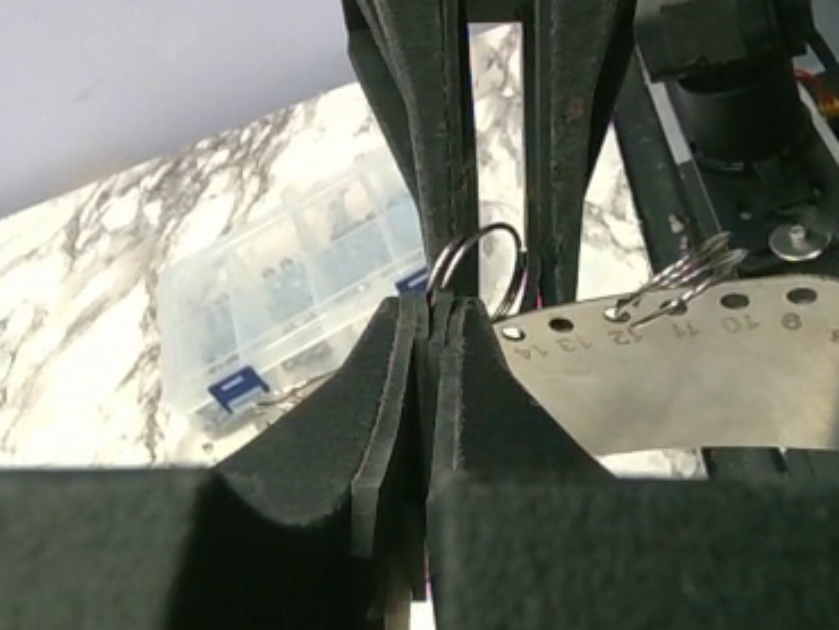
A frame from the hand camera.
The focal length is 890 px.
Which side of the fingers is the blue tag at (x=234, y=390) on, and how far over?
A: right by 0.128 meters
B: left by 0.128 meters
B
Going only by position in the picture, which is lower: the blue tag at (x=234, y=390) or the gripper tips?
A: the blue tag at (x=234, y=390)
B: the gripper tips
A
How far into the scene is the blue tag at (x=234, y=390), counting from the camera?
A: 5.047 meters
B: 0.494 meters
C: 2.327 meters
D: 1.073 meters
B
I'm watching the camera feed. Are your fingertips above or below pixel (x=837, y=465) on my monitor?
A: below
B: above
B
